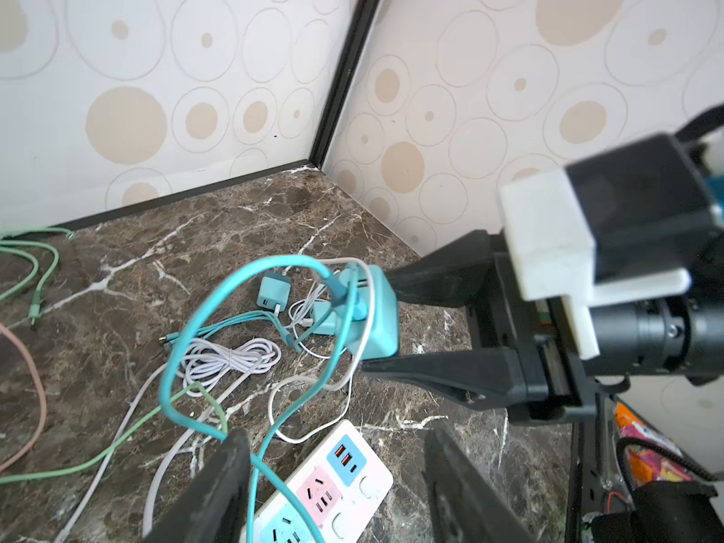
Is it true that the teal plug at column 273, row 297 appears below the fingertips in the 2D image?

No

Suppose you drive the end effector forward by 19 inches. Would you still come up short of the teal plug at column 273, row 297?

No

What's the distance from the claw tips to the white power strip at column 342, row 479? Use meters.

0.256 meters

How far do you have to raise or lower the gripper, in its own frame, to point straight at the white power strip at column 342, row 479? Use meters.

Down: 0.225 meters

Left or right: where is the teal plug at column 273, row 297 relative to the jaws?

Left

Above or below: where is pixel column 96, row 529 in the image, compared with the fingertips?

Below

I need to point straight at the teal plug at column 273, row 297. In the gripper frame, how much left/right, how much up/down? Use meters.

Left: 0.089 meters, then down: 0.134 meters

